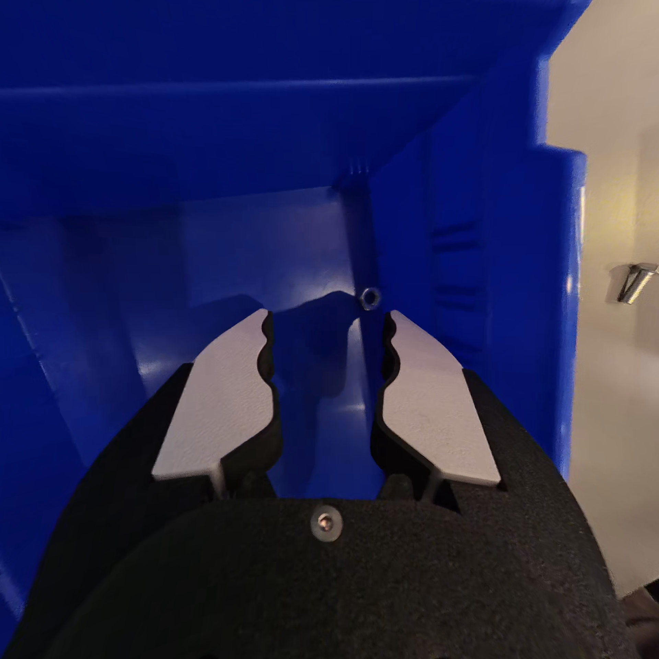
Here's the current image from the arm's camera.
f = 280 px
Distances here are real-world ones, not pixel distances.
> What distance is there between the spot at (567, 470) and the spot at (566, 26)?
120 millimetres
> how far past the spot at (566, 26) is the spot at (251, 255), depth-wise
86 millimetres
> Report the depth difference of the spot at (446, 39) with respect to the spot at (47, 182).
-32 millimetres
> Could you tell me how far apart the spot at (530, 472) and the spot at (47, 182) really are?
172 millimetres
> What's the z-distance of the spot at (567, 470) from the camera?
88 millimetres
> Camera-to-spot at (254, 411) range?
75 millimetres
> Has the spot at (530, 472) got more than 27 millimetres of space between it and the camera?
yes
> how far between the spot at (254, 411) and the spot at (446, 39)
104 millimetres
